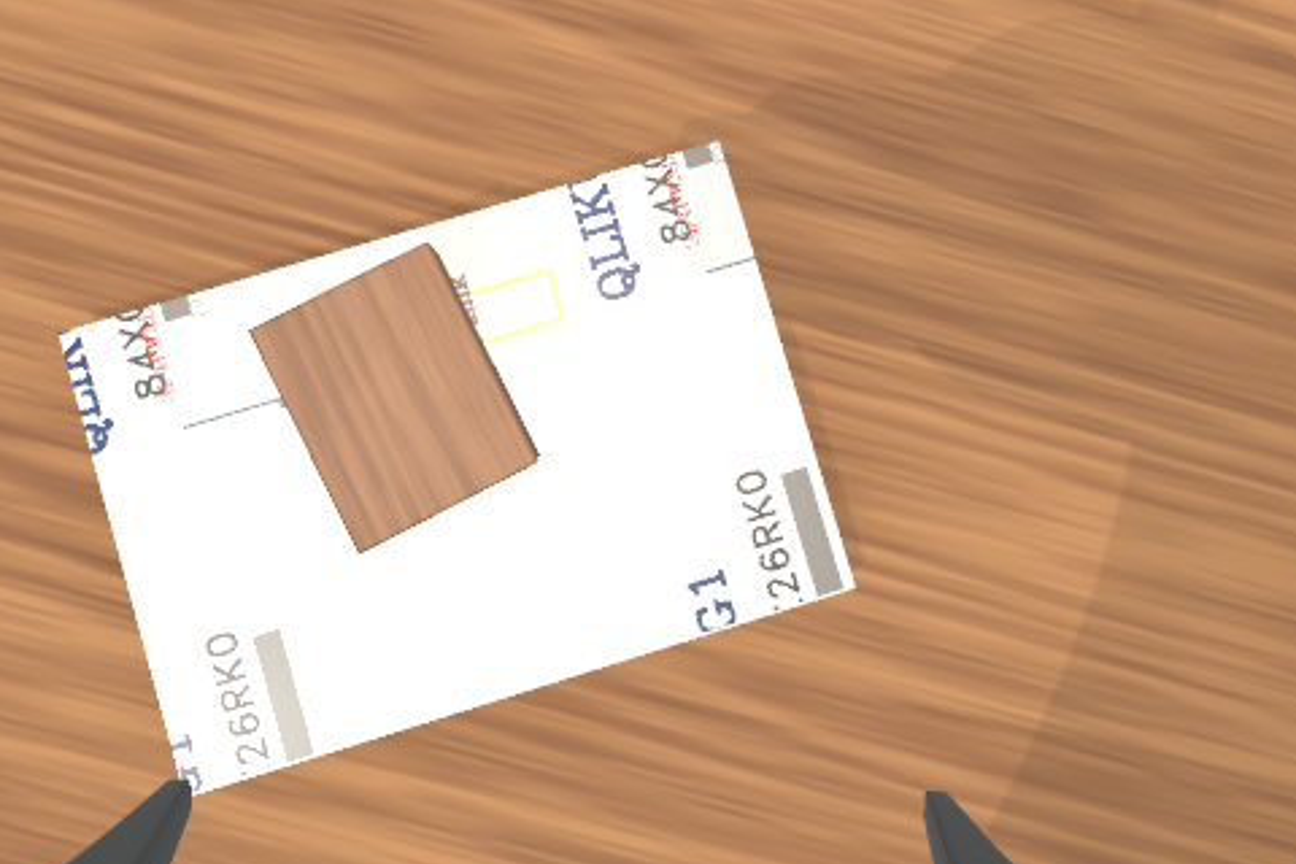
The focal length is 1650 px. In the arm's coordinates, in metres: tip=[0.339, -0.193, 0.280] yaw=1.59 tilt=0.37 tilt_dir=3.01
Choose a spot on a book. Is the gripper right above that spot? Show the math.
Book: at (514, 573)
Where the gripper would land: (552, 539)
Gap right in the picture ≈ -0.010 m
Gap up in the picture ≈ -0.010 m
Picture right, in the arm's axes = (cos(yaw), sin(yaw)) = (cos(1.59), sin(1.59)) = (-0.019, 1.000)
Picture up, in the arm's axes = (-sin(yaw), cos(yaw)) = (-1.000, -0.019)
Move = gap right * picture right + gap up * picture up = -0.010 * (-0.019, 1.000) + (-0.010) * (-1.000, -0.019) = (0.010, -0.010) m
Target = tip + move = (0.339, -0.193) + (0.010, -0.010) = (0.349, -0.203) m
Length of the move = sqrt(0.010^2 + (-0.010)^2) = 0.014 m
Lined up (within 0.02 m)? 0.014 < 0.02, so yes
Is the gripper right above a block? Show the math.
Block: at (395, 395)
Where the gripper would land: (552, 539)
Gap right in the picture ≈ -0.039 m
Gap up in the picture ≈ 0.039 m
Picture right, in the arm's axes = (cos(yaw), sin(yaw)) = (cos(1.59), sin(1.59)) = (-0.019, 1.000)
Picture up, in the arm's axes = (-sin(yaw), cos(yaw)) = (-1.000, -0.019)
Move = gap right * picture right + gap up * picture up = -0.039 * (-0.019, 1.000) + 0.039 * (-1.000, -0.019) = (-0.038, -0.040) m
Target = tip + move = (0.339, -0.193) + (-0.038, -0.040) = (0.301, -0.233) m
Length of the move = sqrt((-0.038)^2 + (-0.040)^2) = 0.055 m
Lined up (within 0.02 m)? 0.055 >= 0.02, so no
